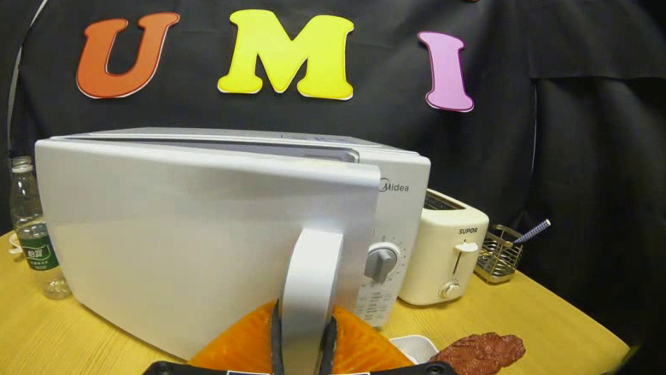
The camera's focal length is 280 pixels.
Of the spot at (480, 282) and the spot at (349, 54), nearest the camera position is the spot at (480, 282).
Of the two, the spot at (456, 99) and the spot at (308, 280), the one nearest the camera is the spot at (308, 280).
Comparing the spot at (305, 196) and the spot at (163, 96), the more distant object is the spot at (163, 96).
